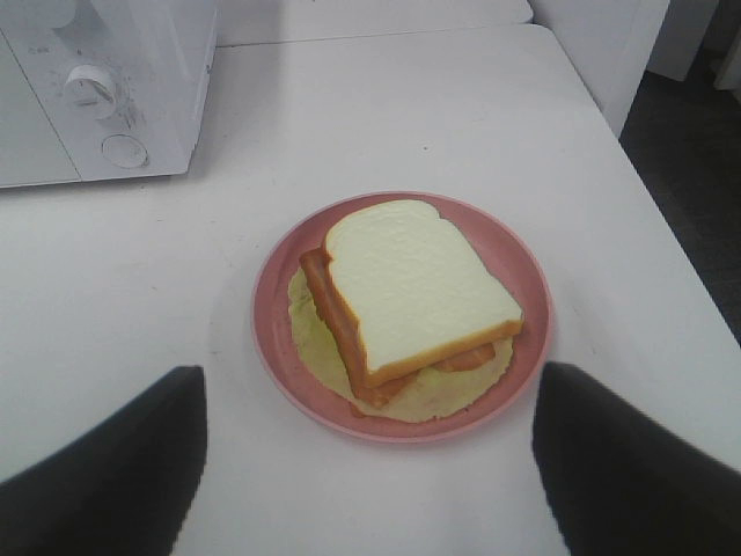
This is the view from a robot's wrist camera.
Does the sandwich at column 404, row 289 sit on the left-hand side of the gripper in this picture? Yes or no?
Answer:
no
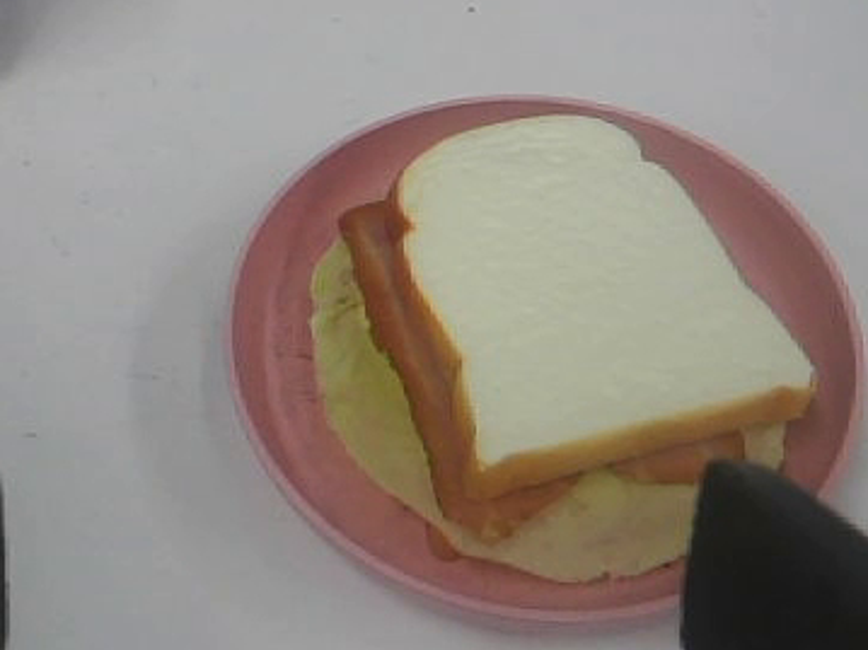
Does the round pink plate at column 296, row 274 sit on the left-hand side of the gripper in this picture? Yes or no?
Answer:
yes
